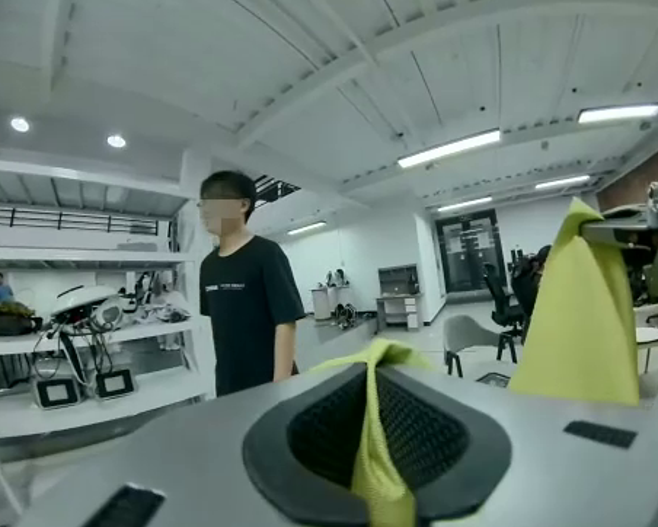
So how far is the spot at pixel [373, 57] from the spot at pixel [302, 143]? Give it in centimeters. Roughly 147.2 centimeters.
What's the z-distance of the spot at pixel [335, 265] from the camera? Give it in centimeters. Roughly 518.7 centimeters.
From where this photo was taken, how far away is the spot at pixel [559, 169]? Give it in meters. Roughly 2.725 meters.
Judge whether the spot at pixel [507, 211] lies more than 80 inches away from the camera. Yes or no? Yes.
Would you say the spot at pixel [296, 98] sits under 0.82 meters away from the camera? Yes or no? No.
